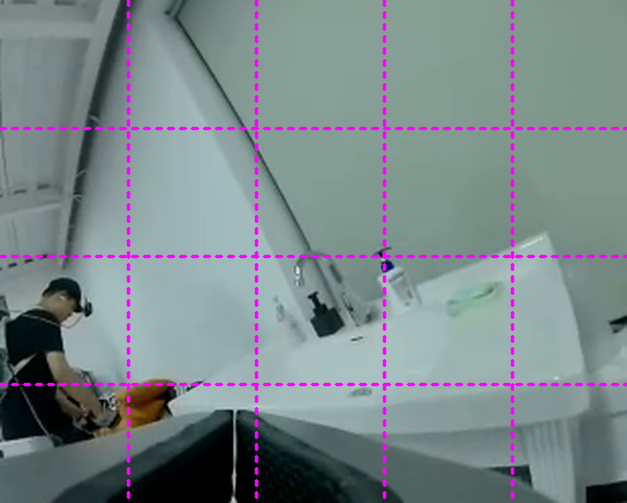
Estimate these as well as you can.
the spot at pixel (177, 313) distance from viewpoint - 1.7 m
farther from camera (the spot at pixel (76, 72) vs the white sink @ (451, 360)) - the spot at pixel (76, 72)
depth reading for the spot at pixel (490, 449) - 0.3 m
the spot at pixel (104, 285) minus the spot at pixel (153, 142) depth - 1.1 m
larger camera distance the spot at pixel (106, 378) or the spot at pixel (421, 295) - the spot at pixel (106, 378)
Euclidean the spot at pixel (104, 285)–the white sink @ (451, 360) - 3.0 m
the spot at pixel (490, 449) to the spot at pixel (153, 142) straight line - 1.7 m
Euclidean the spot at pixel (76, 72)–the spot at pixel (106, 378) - 3.6 m
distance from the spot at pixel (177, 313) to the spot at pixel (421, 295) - 1.4 m
